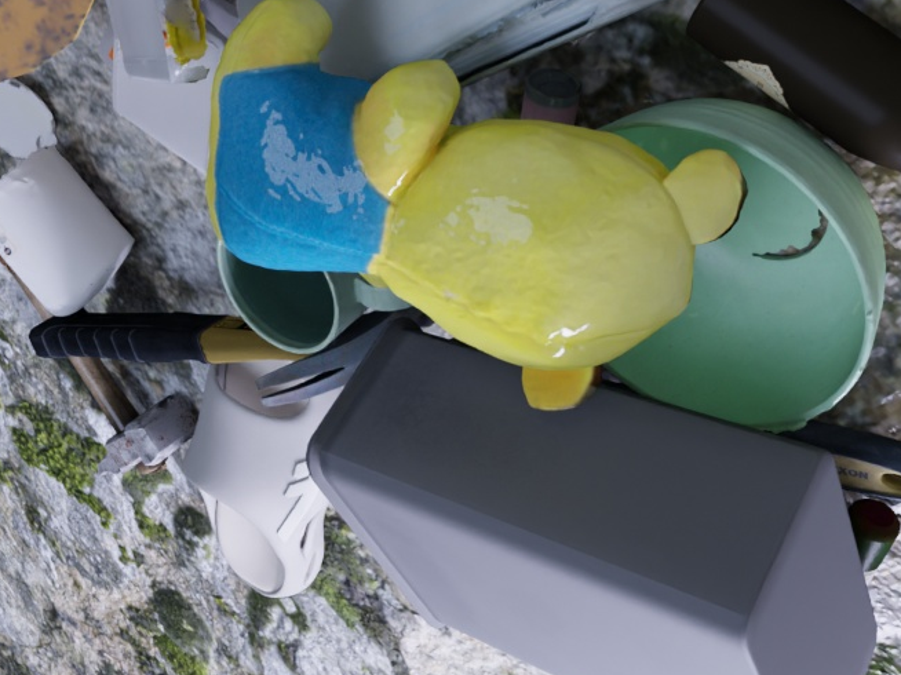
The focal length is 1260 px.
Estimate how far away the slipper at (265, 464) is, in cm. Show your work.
Edges: (283, 361), (265, 596)
True size across the view ≈ 16.4 cm
Size in pixels = √((283 − 265)² + (596 − 361)²) = 236 px
Distance = focal length × true size / size in pixels = 1260 × 16.4 / 236 = 87.6 cm
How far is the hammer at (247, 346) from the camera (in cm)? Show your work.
Edges: (34, 328), (432, 325)
True size across the view ≈ 24.7 cm
Size in pixels = √((432 − 34)² + (328 − 325)²) = 398 px
Distance = focal length × true size / size in pixels = 1260 × 24.7 / 398 = 78.2 cm
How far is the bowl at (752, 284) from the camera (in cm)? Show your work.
Edges: (742, 101), (742, 425)
True size across the view ≈ 13.9 cm
Size in pixels = 425 − 101 = 324 px
Distance = focal length × true size / size in pixels = 1260 × 13.9 / 324 = 54.1 cm
